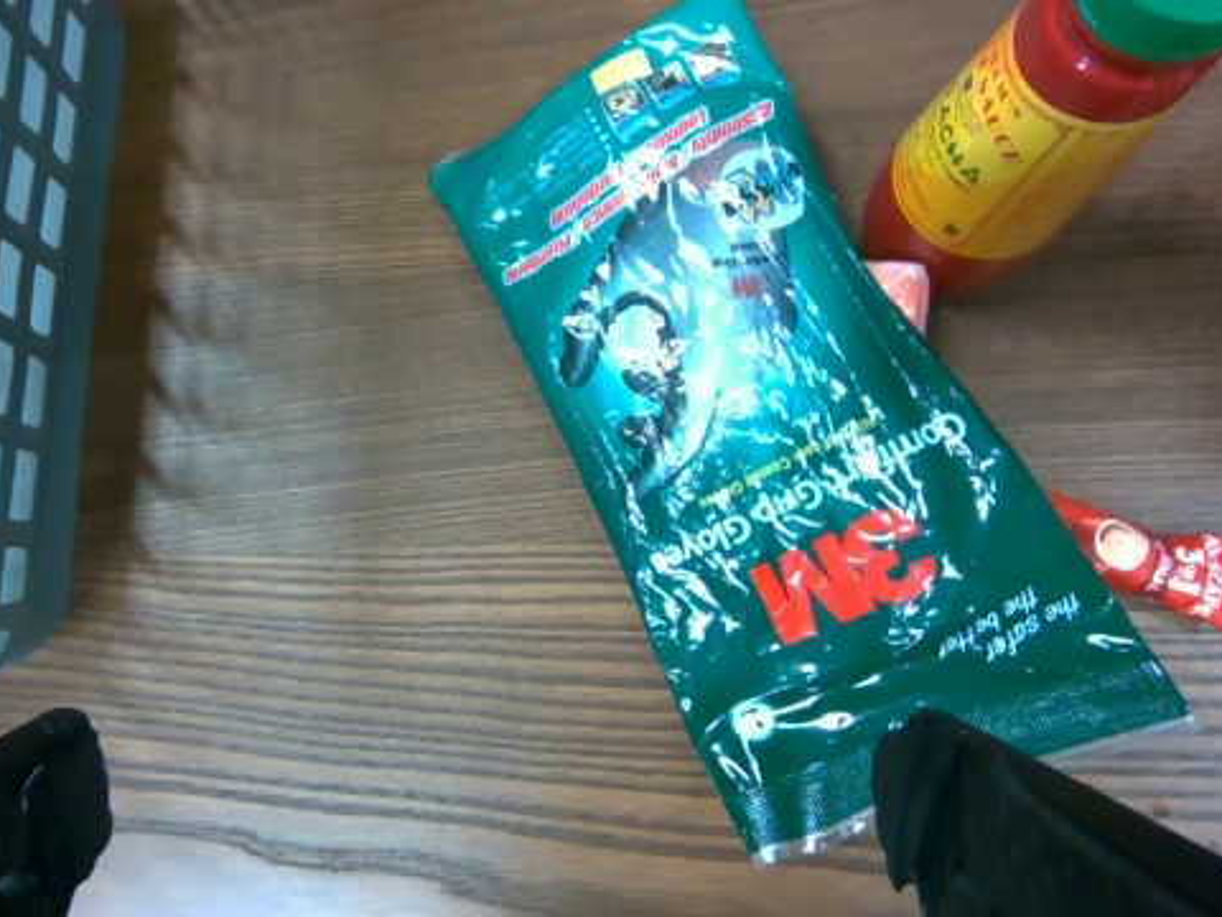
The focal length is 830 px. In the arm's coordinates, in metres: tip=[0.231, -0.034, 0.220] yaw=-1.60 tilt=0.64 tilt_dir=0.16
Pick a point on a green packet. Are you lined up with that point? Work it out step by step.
Green packet: pixel (866, 584)
Where the gripper would land if lowered vertically: (584, 650)
Gap right in the image ≈ 0.095 m
Gap up in the image ≈ 0.025 m
Image right, in the arm's axes = (cos(yaw), sin(yaw)) = (cos(-1.60), sin(-1.60)) = (-0.029, -1.000)
Image up, in the arm's axes = (-sin(yaw), cos(yaw)) = (1.000, -0.029)
Move = gap right × image right + gap up × image up = 0.095 × (-0.029, -1.000) + 0.025 × (1.000, -0.029) = (0.022, -0.096) m
Goal = tip + move = (0.231, -0.034) + (0.022, -0.096) = (0.253, -0.130) m
Length of the move = √(0.022² + (-0.096)²) = 0.098 m
Lined up (within 0.02 m)? 0.098 ≥ 0.02, so no
